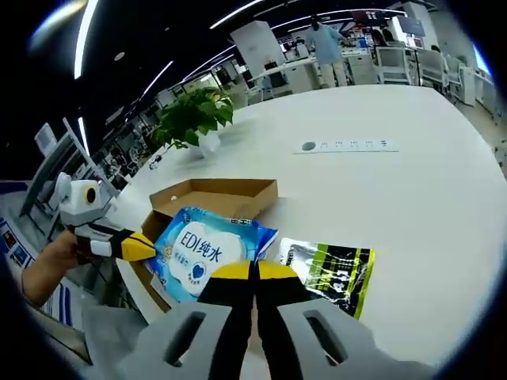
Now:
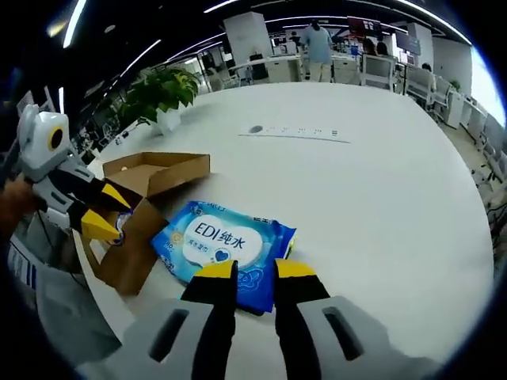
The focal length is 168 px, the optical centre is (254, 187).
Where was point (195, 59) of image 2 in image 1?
[210, 76]
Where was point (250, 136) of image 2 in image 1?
[306, 154]
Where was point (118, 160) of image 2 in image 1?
[165, 190]
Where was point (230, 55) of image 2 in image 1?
[244, 67]
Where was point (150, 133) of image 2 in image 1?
[190, 156]
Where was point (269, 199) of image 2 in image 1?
[345, 219]
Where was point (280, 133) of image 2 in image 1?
[334, 148]
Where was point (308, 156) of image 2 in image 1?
[368, 171]
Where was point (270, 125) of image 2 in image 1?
[322, 140]
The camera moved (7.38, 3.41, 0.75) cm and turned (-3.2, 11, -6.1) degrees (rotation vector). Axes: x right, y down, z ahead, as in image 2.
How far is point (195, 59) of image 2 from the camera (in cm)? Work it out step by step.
Same point in image 1: (210, 76)
Lens distortion: too large to triangulate
Depth ≈ 441.3 cm
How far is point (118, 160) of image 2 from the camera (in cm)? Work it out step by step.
Same point in image 1: (165, 190)
Lens distortion: too large to triangulate
Depth ≈ 37.0 cm
